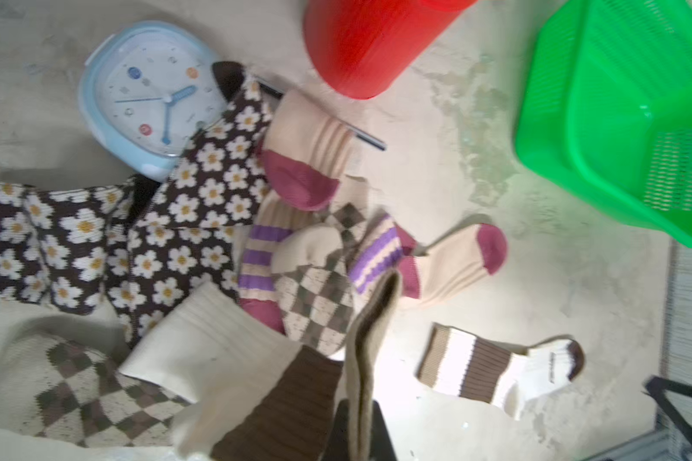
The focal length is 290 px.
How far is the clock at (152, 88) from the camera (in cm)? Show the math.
Real size ≈ 9.8 cm
Edges: (102, 145), (197, 38)
Size in the image = sqrt((197 - 102)^2 + (145 - 38)^2) = 143 px
Distance = focal length * real size / size in the image = 290 * 9.8 / 143 = 19.9 cm
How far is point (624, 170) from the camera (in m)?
0.484
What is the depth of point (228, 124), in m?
0.205
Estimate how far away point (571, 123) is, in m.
0.300
